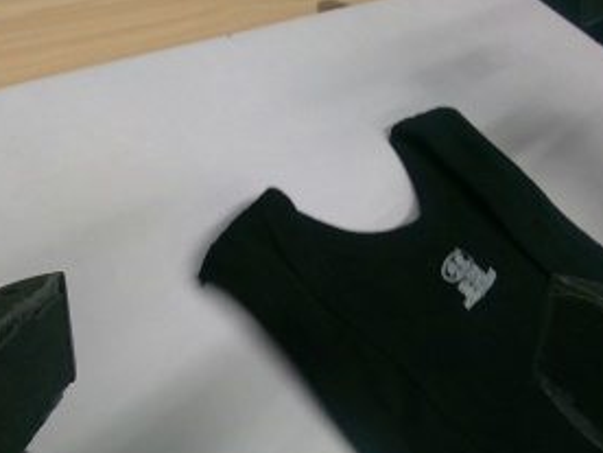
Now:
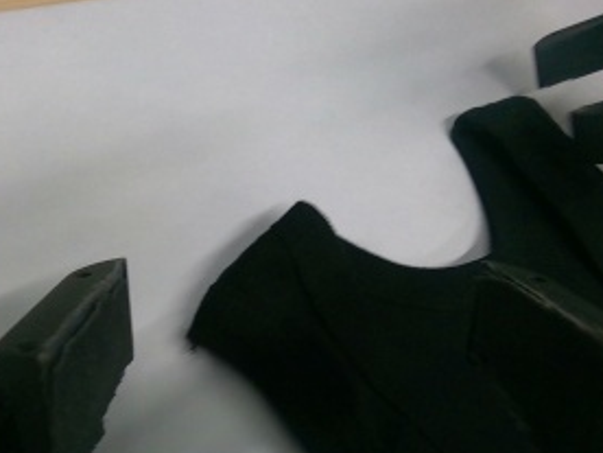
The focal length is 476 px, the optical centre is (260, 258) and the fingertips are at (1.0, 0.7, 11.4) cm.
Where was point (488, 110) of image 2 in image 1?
[417, 120]
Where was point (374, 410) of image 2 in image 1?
[333, 324]
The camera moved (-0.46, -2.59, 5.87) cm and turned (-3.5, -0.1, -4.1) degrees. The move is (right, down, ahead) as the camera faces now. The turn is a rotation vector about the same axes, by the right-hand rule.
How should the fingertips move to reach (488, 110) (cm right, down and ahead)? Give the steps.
Match in image 1: (417, 120)
Lens distortion: small
Corrected for the turn = (417, 120) rotated by (3.5, 0.1, 4.1) degrees = (432, 100)
Shift in x = 432 - 488 = -56 px
Pixels from centre = 432 - 260 = 172 px
Depth = (focal length * move right - pixels from centre * move ahead) / shift = (476 * (-0.46) - 172 * 5.87) / (-56) = (-218.96 - 1009.64) / (-56) = -1228.6 / (-56) = 21.9 cm
Right of the camera = (x - centre x) * depth / focal length = (488 - 260) * 21.9 / 476 = 10.5 cm
Down from the camera = (y - centre y) * depth / focal length = (110 - 258) * 21.9 / 476 = -6.8 cm
Offset = (right, down, depth) - fingertips = (10.5, -6.8, 21.9) - (1.0, 0.7, 11.4) = (9.5, -7.5, 10.5) cm
Between the fingers? no
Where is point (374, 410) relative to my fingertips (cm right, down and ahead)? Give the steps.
Match in image 1: (333, 324)
Lens distortion: small
Corrected for the turn = (333, 324) rotated by (3.5, 0.1, 4.1) degrees = (330, 300)
Shift in y = 300 - 410 = -110 px
Pixels from centre = 300 - 258 = 42 px
Depth = (focal length * move down - pixels from centre * move ahead) / shift = (476 * (-2.59) - 42 * 5.87) / (-110) = (-1232.84 - 246.54) / (-110) = -1479.38 / (-110) = 13.4 cm
Right of the camera = (x - centre x) * depth / focal length = (374 - 260) * 13.4 / 476 = 3.2 cm
Down from the camera = (y - centre y) * depth / focal length = (410 - 258) * 13.4 / 476 = 4.3 cm
Offset = (right, down, depth) - fingertips = (3.2, 4.3, 13.4) - (1.0, 0.7, 11.4) = (2.2, 3.6, 2.0) cm
Between the fingers? no
